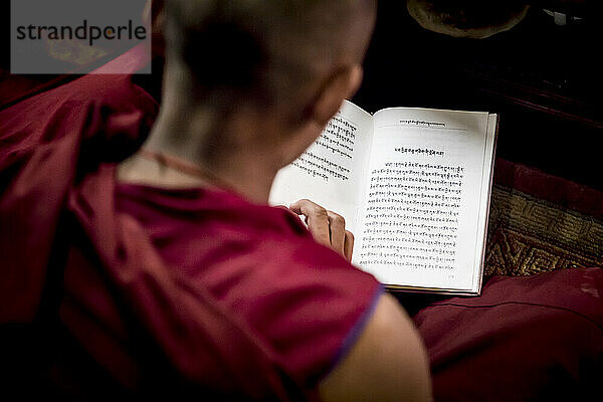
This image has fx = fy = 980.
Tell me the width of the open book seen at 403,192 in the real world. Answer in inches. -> 9.4 inches.
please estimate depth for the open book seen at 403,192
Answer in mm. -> 1210 millimetres.
